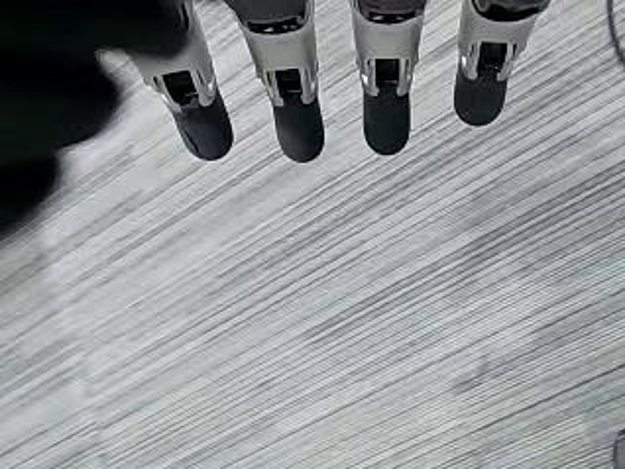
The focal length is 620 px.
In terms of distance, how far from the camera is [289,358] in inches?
32.10

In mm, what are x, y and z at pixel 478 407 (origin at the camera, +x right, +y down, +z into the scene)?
(182, 188, 678)

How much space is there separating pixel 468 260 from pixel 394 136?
514 millimetres

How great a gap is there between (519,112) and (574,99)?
0.196 ft

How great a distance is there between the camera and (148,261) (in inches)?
38.25

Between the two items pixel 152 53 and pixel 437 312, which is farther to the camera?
pixel 437 312

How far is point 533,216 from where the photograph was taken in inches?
25.66

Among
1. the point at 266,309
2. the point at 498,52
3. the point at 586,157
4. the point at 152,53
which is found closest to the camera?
the point at 152,53

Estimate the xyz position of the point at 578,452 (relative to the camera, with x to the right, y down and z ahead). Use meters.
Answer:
(0.269, 0.220, 0.622)

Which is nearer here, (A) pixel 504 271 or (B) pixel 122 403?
(A) pixel 504 271

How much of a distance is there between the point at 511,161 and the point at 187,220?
0.48 m

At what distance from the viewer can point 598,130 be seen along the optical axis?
0.62 metres

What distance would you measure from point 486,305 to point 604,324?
0.403ft

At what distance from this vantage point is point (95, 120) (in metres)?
0.07

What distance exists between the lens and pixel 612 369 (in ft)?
1.99

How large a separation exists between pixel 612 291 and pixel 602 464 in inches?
6.68

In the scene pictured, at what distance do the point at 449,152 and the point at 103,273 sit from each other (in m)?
0.60

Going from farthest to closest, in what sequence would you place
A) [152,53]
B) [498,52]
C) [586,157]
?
[586,157] > [498,52] > [152,53]

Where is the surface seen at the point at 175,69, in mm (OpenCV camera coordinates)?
(-33, -40, 152)

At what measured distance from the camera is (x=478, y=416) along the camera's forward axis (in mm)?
678

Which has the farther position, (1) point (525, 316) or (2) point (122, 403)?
(2) point (122, 403)

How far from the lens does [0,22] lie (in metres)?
0.05

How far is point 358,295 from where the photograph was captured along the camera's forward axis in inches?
30.03
